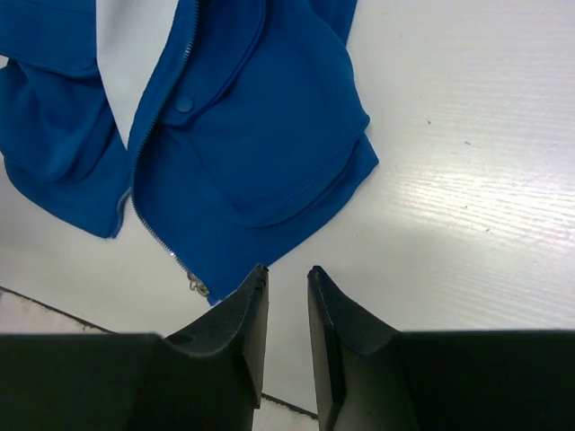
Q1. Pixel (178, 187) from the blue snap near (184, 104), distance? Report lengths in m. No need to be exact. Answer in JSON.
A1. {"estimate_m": 0.06}

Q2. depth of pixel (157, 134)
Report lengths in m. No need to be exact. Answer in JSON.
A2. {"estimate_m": 0.27}

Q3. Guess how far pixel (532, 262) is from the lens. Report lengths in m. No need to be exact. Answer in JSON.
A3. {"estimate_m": 0.22}

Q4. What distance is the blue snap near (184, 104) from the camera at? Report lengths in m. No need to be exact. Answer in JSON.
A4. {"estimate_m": 0.26}

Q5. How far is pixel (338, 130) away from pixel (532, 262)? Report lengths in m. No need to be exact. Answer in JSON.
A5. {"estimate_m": 0.15}

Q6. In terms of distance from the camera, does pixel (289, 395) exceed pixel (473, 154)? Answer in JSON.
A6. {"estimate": true}

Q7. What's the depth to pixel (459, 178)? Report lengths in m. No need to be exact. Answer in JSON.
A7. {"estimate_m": 0.24}

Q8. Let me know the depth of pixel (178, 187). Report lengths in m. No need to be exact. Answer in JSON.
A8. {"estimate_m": 0.28}

